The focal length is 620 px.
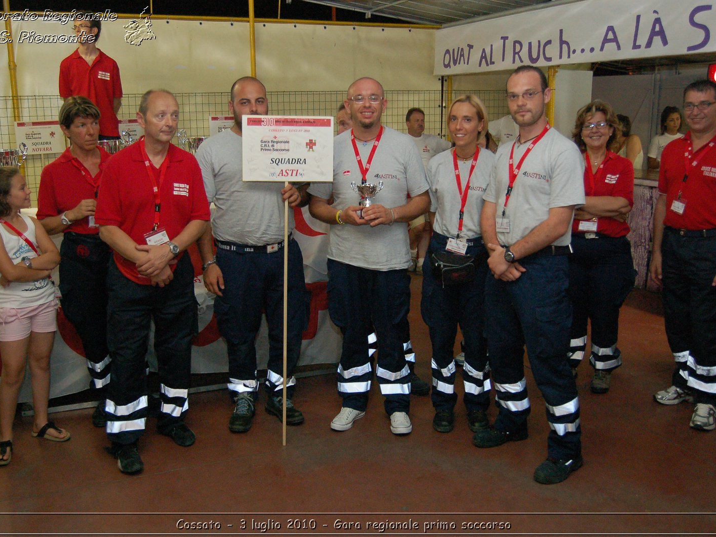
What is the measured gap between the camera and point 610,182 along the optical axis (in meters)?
3.84

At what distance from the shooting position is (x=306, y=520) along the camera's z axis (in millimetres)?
2761

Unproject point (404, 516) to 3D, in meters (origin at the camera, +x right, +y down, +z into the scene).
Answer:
(0.21, 1.11, 2.78)

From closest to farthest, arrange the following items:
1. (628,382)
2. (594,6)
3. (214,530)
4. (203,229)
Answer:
(214,530) < (203,229) < (628,382) < (594,6)

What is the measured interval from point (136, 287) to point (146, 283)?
0.05 m

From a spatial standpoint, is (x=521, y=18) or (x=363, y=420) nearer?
(x=363, y=420)

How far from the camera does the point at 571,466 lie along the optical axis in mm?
3142

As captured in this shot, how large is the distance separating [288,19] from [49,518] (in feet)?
20.6

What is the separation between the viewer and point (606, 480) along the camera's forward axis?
310cm

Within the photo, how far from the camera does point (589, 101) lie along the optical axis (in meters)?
7.05

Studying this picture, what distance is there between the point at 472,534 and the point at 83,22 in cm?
502

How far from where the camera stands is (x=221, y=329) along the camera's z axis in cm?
364

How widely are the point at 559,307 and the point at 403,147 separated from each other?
4.00ft

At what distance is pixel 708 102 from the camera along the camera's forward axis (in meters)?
3.51

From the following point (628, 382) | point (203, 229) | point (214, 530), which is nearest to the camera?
point (214, 530)

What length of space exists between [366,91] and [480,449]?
80.5 inches

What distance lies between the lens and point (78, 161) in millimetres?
3502

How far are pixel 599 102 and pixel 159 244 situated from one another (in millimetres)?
2779

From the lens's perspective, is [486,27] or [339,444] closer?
[339,444]

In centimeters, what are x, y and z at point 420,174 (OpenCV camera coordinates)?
(35, -53, 350)

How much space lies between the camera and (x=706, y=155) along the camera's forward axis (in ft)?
11.8

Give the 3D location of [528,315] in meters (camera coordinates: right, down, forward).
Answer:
(0.82, 0.23, 3.01)

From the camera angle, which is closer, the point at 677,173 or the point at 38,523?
the point at 38,523
